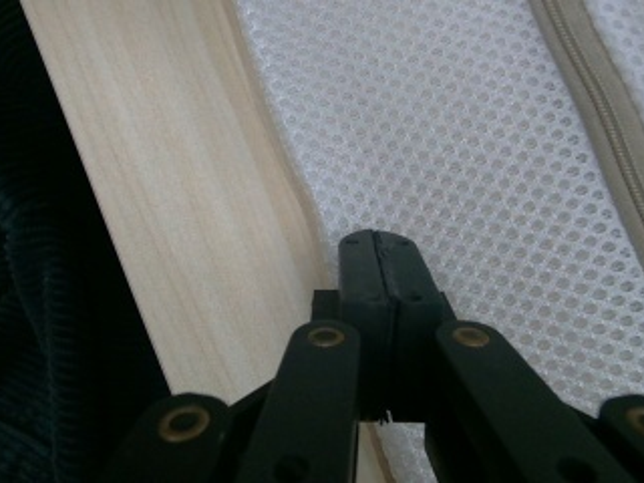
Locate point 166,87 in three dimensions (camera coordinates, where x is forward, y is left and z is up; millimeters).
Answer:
(122, 43, 43)

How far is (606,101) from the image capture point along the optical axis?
0.107m

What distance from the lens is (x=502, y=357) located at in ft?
0.196

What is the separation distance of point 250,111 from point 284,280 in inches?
1.85

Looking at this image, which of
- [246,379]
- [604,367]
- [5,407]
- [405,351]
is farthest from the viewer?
[5,407]

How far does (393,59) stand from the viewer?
0.105 meters

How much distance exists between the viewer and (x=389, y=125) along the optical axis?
103 mm

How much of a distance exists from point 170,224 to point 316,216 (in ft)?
0.130

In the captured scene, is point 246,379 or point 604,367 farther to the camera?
point 246,379

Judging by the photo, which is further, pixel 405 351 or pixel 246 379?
pixel 246 379

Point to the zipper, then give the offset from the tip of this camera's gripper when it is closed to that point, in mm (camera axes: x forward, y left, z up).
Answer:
(632, 192), offset (-6, -65, 19)

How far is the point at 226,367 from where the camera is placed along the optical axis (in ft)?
0.377

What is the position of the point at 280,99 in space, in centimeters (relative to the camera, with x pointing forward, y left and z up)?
(11.9, 1.1, 3.8)

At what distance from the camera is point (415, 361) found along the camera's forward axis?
0.231ft

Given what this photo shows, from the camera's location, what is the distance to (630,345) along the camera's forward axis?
3.70 inches

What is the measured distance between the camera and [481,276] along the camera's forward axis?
0.326 feet
